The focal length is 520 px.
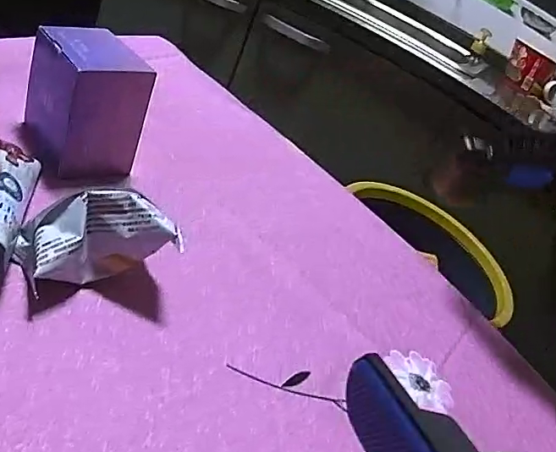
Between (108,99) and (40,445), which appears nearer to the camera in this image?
(40,445)

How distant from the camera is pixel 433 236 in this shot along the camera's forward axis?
65.0 centimetres

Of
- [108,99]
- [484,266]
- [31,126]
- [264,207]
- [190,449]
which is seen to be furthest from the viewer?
[484,266]

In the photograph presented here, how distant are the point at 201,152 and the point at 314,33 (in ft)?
1.910

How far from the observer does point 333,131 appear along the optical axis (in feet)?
3.104

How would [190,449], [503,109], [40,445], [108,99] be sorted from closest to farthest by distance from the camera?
[40,445] → [190,449] → [108,99] → [503,109]

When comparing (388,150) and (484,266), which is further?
(388,150)

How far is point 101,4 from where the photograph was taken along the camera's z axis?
1101mm

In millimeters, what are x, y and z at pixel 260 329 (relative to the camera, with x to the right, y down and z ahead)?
(-9, 56, 279)

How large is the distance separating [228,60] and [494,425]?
0.867 m

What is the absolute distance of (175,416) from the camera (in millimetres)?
213

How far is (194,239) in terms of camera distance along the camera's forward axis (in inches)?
12.47

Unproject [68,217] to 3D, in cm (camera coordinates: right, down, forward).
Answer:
(-9.8, -0.4, 23.2)

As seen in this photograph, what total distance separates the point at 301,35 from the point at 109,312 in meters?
0.761

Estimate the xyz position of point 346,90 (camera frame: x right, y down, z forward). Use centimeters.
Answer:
(12.9, -23.8, 90.7)

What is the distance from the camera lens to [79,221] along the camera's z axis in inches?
9.11

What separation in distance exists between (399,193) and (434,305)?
0.284 m

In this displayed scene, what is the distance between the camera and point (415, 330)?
0.340 meters

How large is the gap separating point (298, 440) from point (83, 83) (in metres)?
0.224

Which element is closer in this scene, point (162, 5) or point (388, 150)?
point (388, 150)

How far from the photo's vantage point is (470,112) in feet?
2.669

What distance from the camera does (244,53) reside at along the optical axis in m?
0.978

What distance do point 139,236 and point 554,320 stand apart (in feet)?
2.783
